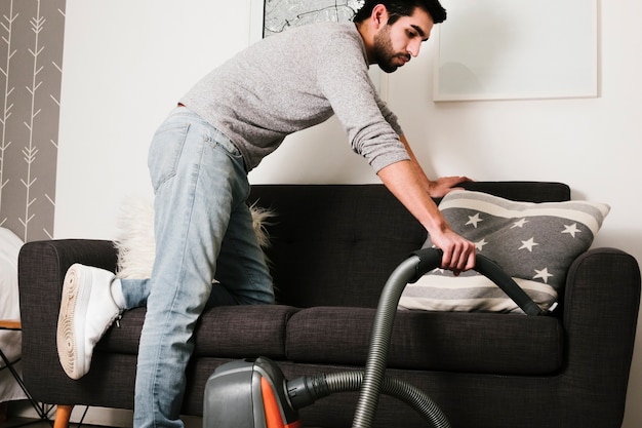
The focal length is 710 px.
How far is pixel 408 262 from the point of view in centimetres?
131

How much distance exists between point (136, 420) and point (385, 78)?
1546 millimetres

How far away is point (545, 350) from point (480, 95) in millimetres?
1209

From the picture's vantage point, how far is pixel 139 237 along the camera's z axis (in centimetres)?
233

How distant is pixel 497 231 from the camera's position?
199 cm

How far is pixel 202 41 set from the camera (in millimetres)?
2912

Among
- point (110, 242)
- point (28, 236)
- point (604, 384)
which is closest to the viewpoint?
point (604, 384)

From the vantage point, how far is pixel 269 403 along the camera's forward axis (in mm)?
1155

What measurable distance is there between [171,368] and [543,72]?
1.63m

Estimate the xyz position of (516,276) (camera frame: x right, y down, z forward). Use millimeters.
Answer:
(513, 164, 1856)

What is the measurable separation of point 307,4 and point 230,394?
1935mm

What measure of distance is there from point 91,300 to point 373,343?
3.16 ft

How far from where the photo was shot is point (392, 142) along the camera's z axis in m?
1.59

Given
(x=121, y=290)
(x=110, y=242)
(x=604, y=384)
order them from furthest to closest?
(x=110, y=242) > (x=121, y=290) > (x=604, y=384)

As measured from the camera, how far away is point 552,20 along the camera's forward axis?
2482mm

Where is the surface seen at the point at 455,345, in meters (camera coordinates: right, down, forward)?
(0.31, 0.30, 1.61)

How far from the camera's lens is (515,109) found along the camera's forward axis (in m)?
2.51

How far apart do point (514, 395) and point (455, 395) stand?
0.43 feet

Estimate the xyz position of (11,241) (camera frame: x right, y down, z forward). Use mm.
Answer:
(-1315, 118, 3004)

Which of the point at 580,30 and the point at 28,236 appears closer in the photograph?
the point at 580,30

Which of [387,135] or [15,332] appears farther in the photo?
[15,332]

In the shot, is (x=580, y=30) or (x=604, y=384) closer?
(x=604, y=384)

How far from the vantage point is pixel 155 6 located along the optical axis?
9.83 feet
